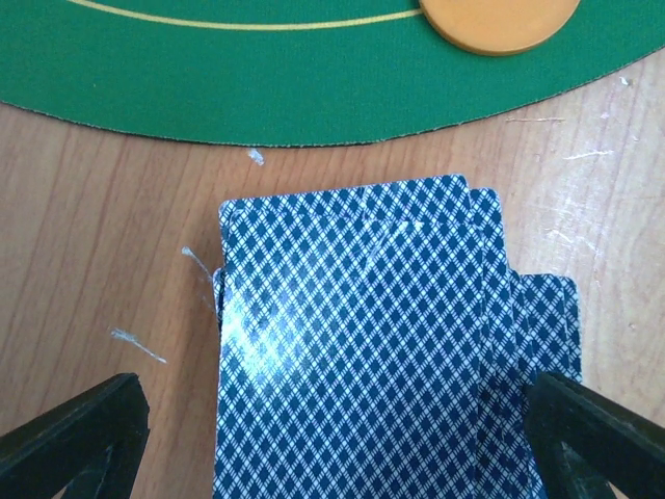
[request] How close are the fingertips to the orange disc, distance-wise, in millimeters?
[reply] Around 111 millimeters.
